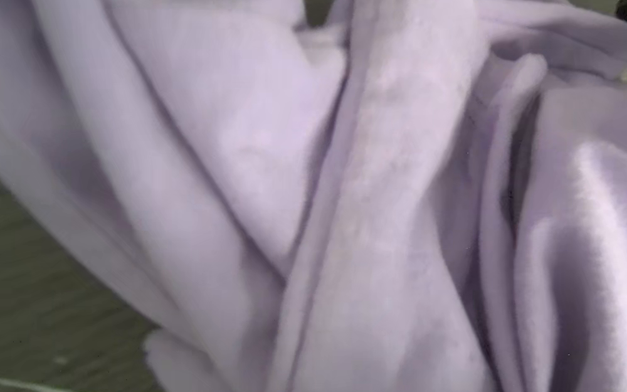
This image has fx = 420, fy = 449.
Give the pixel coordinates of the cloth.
x=378, y=196

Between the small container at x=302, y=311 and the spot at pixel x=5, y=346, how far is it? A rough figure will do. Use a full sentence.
This photo doesn't show any small container.

